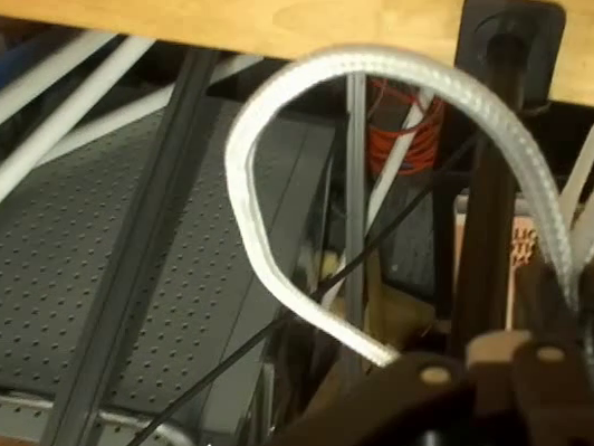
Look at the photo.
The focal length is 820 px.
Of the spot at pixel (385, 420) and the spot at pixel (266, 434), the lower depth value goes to the spot at pixel (385, 420).
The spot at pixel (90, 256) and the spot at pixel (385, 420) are 1.21 m apart.
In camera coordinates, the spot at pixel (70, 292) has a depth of 1.23 m.
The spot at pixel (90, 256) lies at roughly 1.28 m from the camera.
